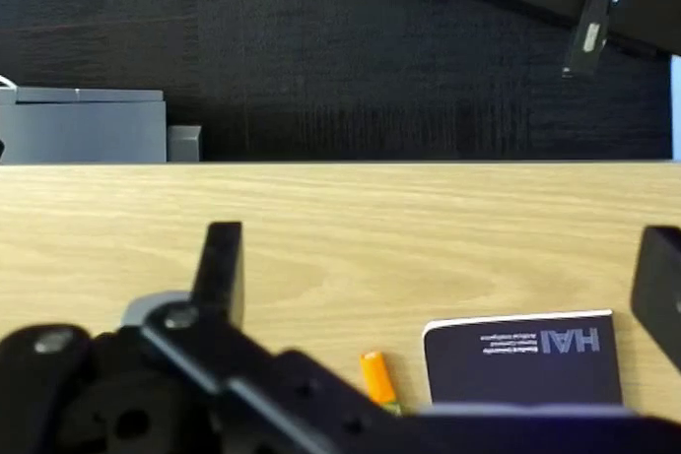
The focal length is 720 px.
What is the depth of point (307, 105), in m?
1.40
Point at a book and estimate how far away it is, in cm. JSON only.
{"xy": [521, 362], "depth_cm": 52.9}
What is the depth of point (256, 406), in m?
0.09
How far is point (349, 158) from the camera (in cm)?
139.5
